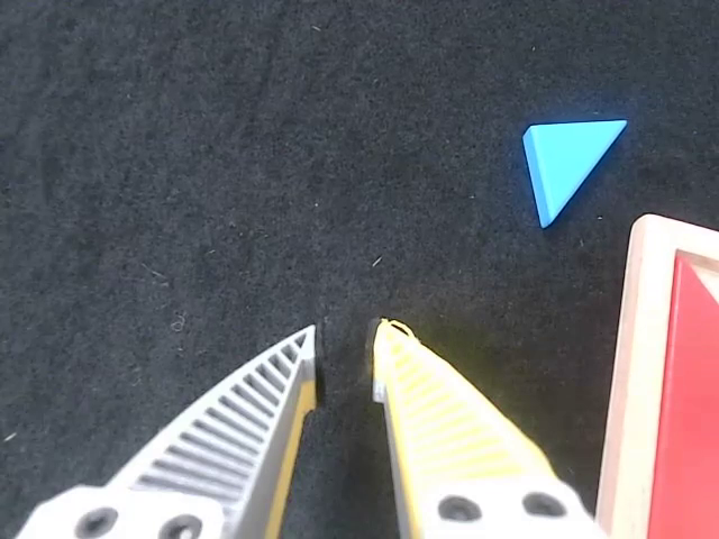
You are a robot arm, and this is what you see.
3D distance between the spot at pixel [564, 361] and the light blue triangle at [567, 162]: 6.2 cm
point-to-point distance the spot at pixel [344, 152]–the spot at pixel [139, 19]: 9.0 cm
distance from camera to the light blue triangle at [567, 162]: 16.3 cm
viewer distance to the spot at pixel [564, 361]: 15.4 cm
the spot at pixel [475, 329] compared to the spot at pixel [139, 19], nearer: the spot at pixel [475, 329]
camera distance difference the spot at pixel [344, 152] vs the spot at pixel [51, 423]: 2.7 cm
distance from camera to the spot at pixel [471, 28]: 18.8 cm
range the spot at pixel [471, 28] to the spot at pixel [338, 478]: 16.0 cm
